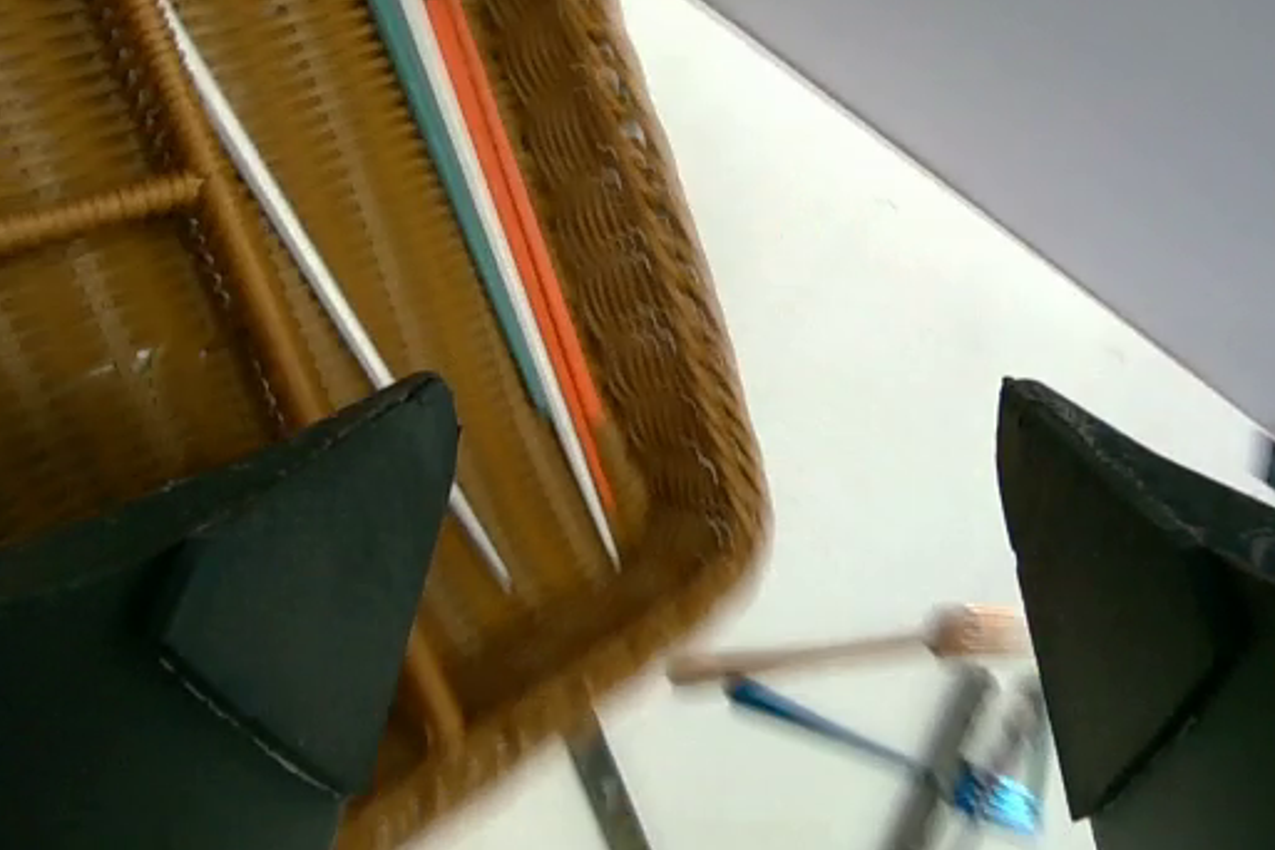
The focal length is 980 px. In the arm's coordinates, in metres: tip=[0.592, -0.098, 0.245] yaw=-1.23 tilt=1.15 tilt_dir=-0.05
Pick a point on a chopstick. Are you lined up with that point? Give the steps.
Chopstick: pixel (282, 214)
Where the gripper would land, going straight down: (315, 398)
Gap right in the image ≈ -0.015 m
Gap up in the image ≈ 0.055 m
Image right, in the arm's axes = (cos(yaw), sin(yaw)) = (cos(-1.23), sin(-1.23)) = (0.334, -0.942)
Image up, in the arm's axes = (-sin(yaw), cos(yaw)) = (0.942, 0.334)
Move = gap right * image right + gap up * image up = -0.015 * (0.334, -0.942) + 0.055 * (0.942, 0.334) = (0.047, 0.033) m
New position = tip + move = (0.592, -0.098) + (0.047, 0.033) = (0.639, -0.065) m
Length of the move = sqrt(0.047^2 + 0.033^2) = 0.057 m
Lined up (within 0.02 m)? 0.057 >= 0.02, so no
